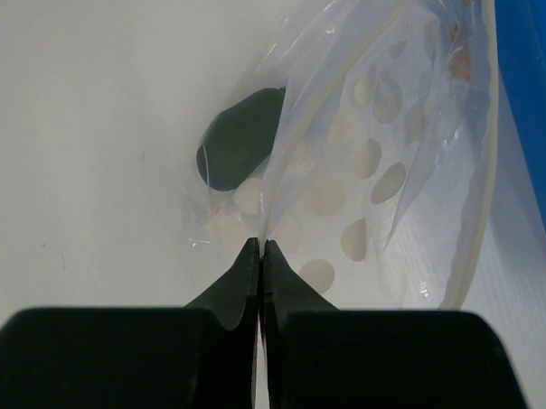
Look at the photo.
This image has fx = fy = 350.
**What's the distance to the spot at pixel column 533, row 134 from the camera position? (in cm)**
Approx. 24.5 cm.

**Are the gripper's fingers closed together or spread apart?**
The gripper's fingers are closed together at their tips.

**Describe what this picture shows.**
A black gripper pinches a clear plastic bag with pale round spots over a whitish surface, with a dark green rounded object by the bag and something blue at the right edge.

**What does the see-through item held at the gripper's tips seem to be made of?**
Thin clear plastic

